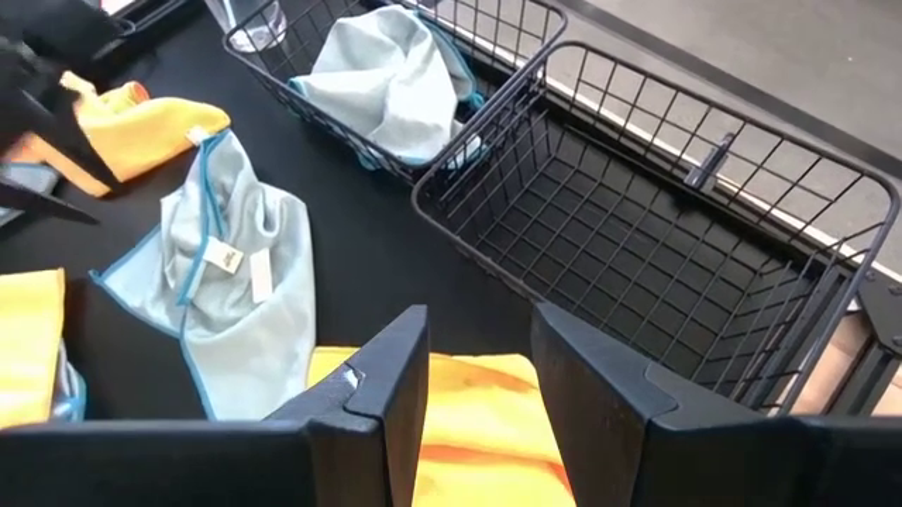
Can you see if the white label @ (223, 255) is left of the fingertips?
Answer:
yes
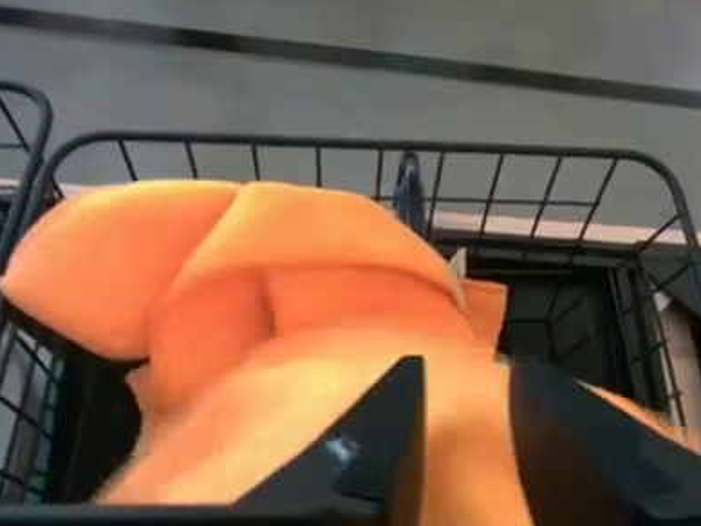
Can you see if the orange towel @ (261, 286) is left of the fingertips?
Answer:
yes
